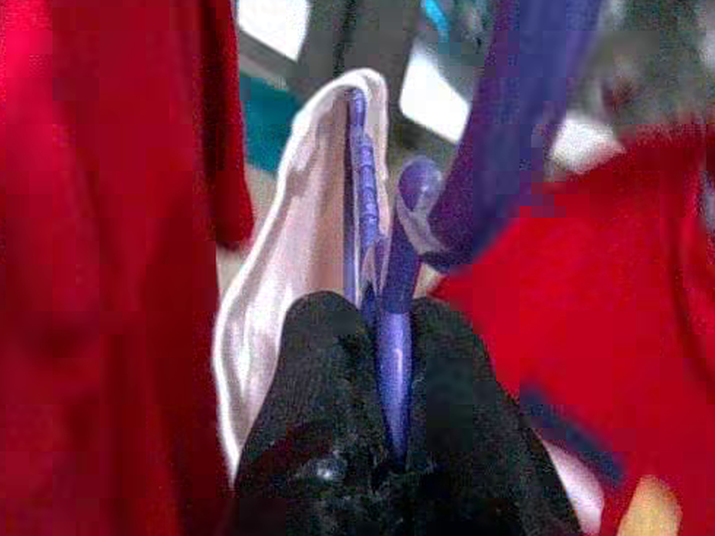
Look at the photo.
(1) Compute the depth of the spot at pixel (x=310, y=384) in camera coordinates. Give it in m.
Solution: 0.068
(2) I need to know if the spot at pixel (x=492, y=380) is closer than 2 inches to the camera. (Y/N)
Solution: N
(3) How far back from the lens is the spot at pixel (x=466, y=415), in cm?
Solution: 6.6
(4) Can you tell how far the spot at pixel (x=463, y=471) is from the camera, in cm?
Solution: 6.1
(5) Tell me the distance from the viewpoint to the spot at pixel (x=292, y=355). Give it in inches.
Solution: 2.9
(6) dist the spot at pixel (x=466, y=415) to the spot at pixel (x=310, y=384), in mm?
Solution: 18
